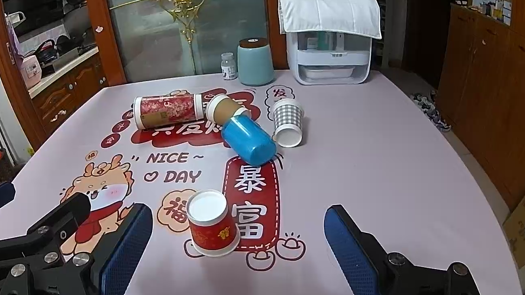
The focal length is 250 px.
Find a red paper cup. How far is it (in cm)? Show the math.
Position in the image: (212, 226)
Edge pixels: (190, 230), (231, 216)
Size in the image = √((231 − 190)² + (230 − 216)²) = 43 px
Physical size ≈ 5.5 cm
Distance from the camera = focal length × physical size / size in the image = 250 × 5.5 / 43 = 32.0 cm
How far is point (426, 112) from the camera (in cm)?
174.1
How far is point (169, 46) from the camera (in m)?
0.891
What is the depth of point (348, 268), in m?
0.088
